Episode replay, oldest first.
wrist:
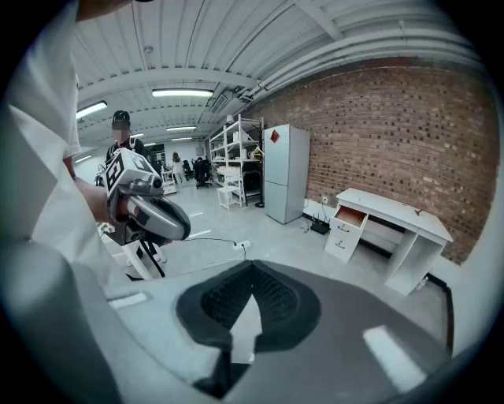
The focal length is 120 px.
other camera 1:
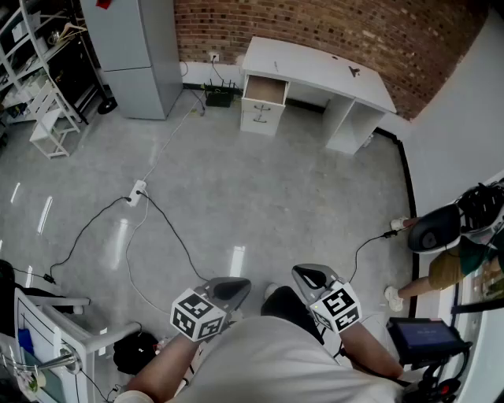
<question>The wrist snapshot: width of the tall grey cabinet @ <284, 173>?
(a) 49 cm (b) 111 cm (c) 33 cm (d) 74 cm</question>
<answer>(d)</answer>
